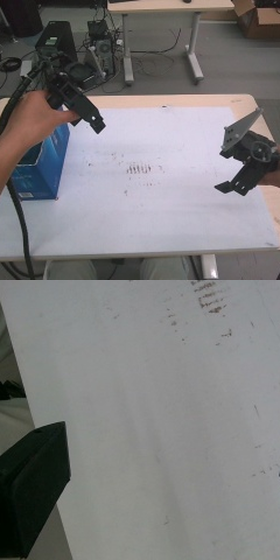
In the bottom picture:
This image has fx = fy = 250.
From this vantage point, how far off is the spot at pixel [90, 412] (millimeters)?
280 mm.

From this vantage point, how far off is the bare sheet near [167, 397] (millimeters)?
283 mm.

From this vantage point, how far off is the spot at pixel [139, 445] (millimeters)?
274 mm.

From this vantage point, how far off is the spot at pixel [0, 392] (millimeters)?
538 mm.

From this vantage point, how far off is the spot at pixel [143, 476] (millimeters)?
268 mm.

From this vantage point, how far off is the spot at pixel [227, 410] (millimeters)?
281 mm.

